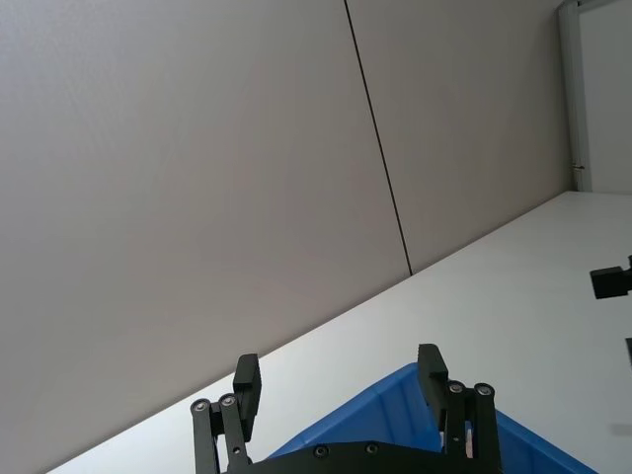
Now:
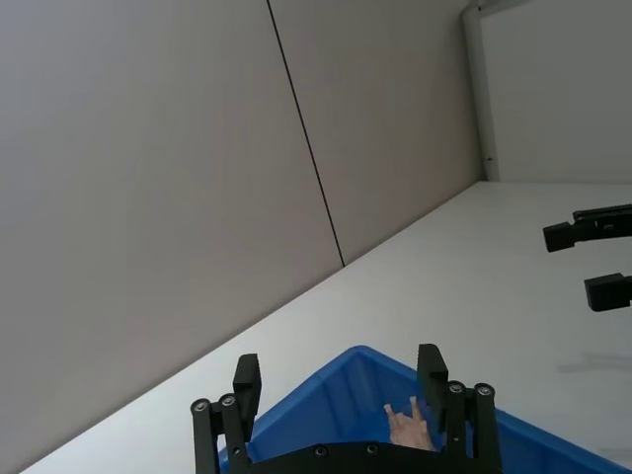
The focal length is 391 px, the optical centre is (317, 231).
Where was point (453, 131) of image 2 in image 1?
[540, 137]
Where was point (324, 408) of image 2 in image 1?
[379, 421]
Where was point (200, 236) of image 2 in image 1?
[272, 238]
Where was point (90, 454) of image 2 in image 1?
[166, 431]
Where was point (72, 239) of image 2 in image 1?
[159, 237]
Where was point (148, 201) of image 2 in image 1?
[226, 204]
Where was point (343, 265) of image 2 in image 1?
[410, 273]
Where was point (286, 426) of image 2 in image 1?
[340, 434]
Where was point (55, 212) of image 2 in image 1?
[147, 212]
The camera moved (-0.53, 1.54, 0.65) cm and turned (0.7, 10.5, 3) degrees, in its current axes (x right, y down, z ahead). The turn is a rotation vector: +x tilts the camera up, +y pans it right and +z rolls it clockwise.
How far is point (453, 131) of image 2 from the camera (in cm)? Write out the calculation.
In image 1: (540, 137)
Lens distortion: small
Corrected for the turn = (540, 137) rotated by (-0.7, -10.5, -3) degrees = (448, 140)
Shift in y = 140 - 131 = 9 px, too small to triangulate
Depth: about 79.0 cm
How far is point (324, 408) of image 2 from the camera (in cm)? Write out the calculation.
In image 1: (379, 421)
Lens distortion: small
Corrected for the turn = (379, 421) rotated by (-0.7, -10.5, -3) degrees = (317, 423)
Shift in y = 423 - 408 = 15 px
Pixels from centre = 423 - 231 = 192 px
Depth = (focal length * move down - pixels from centre * move ahead) / shift = (391 * 1.54 - 192 * 0.65) / 15 = (602.14 - 124.8) / 15 = 477.34 / 15 = 31.8 cm
